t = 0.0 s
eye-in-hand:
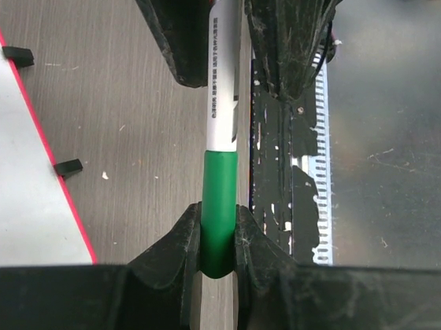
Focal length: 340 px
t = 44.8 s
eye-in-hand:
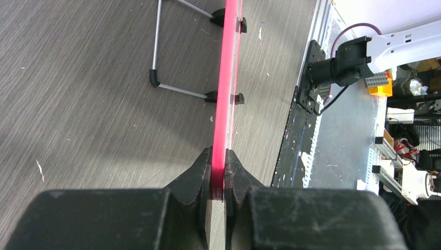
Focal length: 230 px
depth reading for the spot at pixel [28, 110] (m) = 0.24
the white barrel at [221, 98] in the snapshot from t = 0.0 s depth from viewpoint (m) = 0.11
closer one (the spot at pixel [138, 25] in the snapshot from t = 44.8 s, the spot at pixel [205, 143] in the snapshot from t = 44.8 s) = spot at pixel [138, 25] in the snapshot from t = 44.8 s
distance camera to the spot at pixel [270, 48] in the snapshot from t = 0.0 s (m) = 0.09
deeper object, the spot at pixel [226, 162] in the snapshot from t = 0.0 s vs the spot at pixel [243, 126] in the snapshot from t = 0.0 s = spot at pixel [243, 126] in the snapshot from t = 0.0 s
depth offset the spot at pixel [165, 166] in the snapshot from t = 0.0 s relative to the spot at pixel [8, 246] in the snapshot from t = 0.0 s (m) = 0.14
